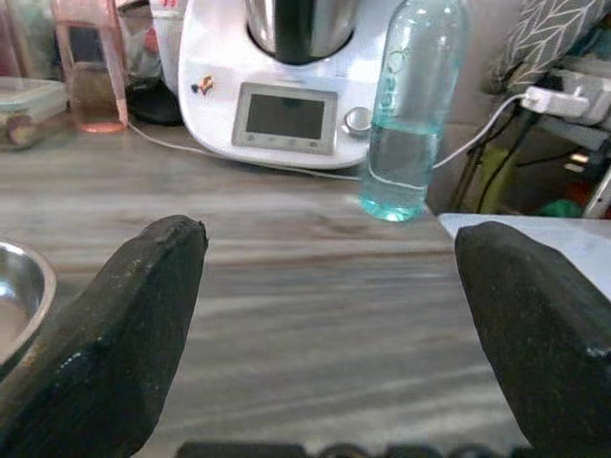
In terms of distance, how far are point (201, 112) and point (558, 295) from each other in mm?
468

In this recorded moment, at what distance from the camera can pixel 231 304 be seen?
0.861 feet

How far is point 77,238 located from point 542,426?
1.113ft

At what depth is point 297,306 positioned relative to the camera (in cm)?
26.7

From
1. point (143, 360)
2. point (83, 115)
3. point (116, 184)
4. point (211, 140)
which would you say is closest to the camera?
point (143, 360)

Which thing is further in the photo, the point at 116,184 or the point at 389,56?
the point at 116,184

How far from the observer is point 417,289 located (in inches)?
11.72

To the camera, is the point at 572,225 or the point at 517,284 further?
the point at 572,225

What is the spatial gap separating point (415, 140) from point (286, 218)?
14.2 cm

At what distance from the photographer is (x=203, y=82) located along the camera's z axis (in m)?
0.485

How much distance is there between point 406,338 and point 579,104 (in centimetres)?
44.4

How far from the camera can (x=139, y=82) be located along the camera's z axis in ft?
1.988

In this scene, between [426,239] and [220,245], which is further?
[426,239]

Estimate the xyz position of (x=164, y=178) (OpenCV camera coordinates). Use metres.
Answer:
(-0.159, -0.050, 0.443)

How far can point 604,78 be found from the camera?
0.502 metres

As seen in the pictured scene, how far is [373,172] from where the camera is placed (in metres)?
0.385

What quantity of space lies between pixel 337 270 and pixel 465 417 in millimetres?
139

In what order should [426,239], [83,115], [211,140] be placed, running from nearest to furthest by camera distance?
[426,239], [211,140], [83,115]

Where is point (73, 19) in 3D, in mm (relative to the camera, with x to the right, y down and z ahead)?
(-305, -270, 513)

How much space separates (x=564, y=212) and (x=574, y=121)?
124mm

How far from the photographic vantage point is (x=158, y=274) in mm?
73

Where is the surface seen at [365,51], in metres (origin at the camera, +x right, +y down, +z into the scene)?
(0.081, -0.225, 0.505)

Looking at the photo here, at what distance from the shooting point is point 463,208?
76.8 centimetres
